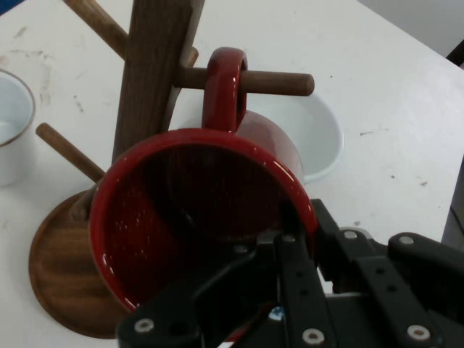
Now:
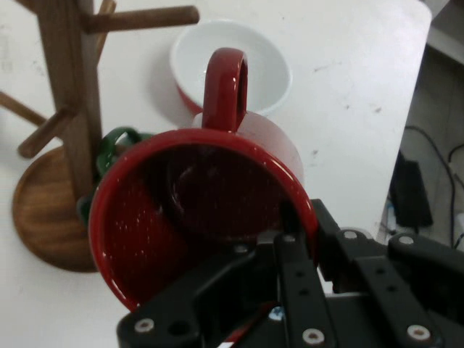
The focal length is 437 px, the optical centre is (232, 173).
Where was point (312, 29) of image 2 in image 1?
[360, 91]
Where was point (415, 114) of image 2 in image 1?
hidden
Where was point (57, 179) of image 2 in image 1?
[83, 224]
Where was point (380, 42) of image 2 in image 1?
[427, 112]
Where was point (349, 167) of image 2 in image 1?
hidden
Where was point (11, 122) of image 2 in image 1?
[41, 154]
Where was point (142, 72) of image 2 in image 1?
[184, 116]
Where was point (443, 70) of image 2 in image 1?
out of view
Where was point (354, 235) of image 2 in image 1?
on the gripper
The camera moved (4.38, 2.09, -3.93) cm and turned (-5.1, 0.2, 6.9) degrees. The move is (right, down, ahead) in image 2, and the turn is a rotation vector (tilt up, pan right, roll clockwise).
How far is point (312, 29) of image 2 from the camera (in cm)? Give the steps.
In image 1: (360, 91)
Lens distortion: small
Without the rotation = (360, 91) rotated by (5.1, -0.2, -6.9) degrees = (348, 35)
Parallax in x = 348 - 312 = 36 px
Pixels from centre = 348 - 232 = 116 px
Depth = (focal length · move right - pixels from centre · move ahead) / parallax = (437 · 4.38 - 116 · (-3.93)) / 36 = (1914.06 - (-455.88)) / 36 = 2369.94 / 36 = 65.8 cm
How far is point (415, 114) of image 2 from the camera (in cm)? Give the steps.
In image 1: hidden, so can't triangulate
Depth by eye ≈ 144.9 cm
